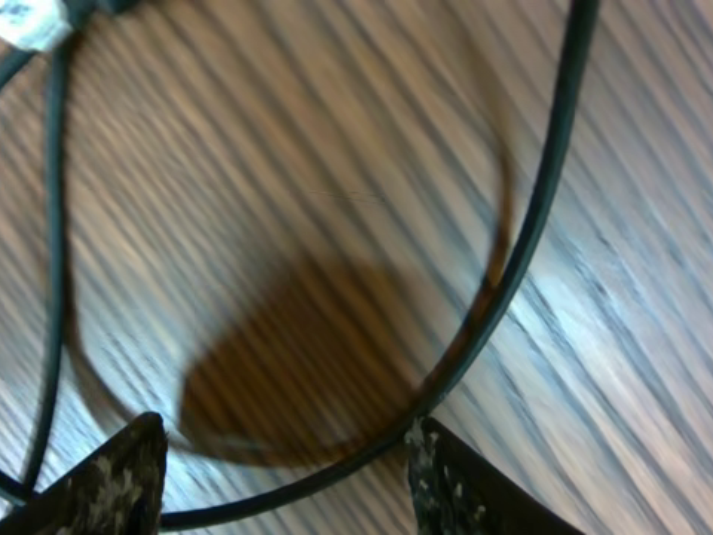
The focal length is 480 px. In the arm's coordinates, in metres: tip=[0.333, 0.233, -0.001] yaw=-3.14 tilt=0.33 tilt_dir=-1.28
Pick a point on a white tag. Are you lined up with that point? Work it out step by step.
White tag: at (27, 21)
Spot straight below the gripper: (289, 426)
Gap right in the image ≈ -0.050 m
Gap up in the image ≈ 0.080 m
Image right, in the arm's axes = (cos(yaw), sin(yaw)) = (cos(-3.14), sin(-3.14)) = (-1.000, -0.002)
Image up, in the arm's axes = (-sin(yaw), cos(yaw)) = (0.002, -1.000)
Move = gap right × image right + gap up × image up = -0.050 × (-1.000, -0.002) + 0.080 × (0.002, -1.000) = (0.050, -0.080) m
New position = tip + move = (0.333, 0.233) + (0.050, -0.080) = (0.383, 0.153) m
Length of the move = √(0.050² + (-0.080)²) = 0.094 m
Lined up (within 0.02 m)? 0.094 ≥ 0.02, so no
